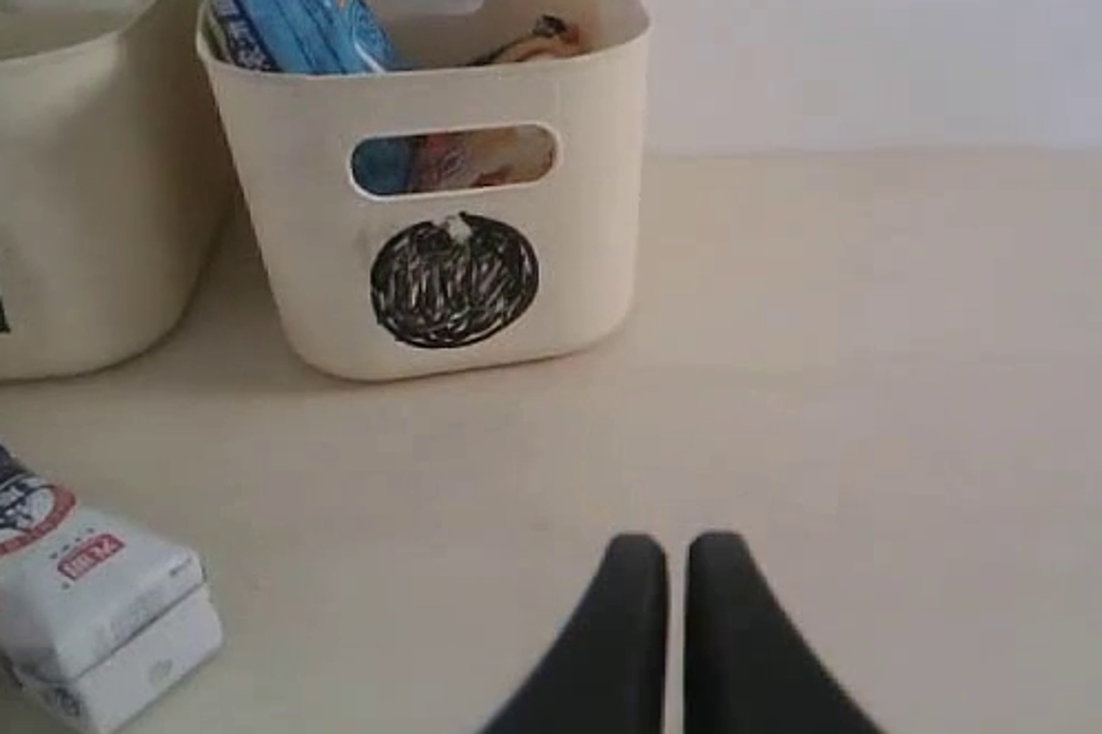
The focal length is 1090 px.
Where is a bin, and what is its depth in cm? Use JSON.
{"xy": [413, 284], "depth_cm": 44.4}
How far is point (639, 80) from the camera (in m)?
0.438
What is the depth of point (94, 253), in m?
0.447
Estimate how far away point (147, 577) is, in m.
0.319
